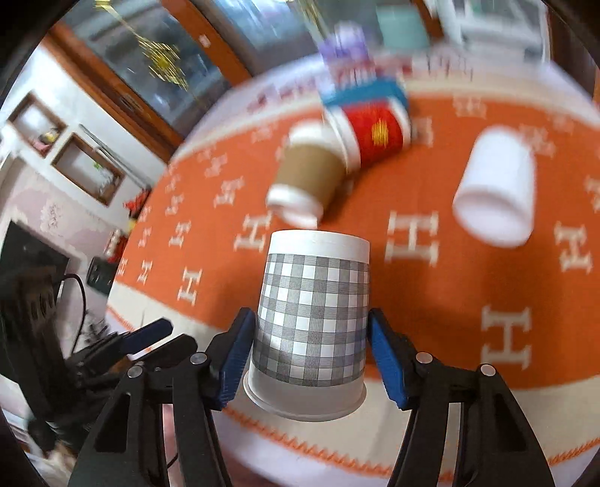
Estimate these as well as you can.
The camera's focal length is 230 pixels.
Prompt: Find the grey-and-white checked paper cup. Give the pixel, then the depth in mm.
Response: column 311, row 318, 84 millimeters

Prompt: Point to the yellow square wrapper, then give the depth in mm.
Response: I'd need a view that shows the yellow square wrapper, and this one doesn't.

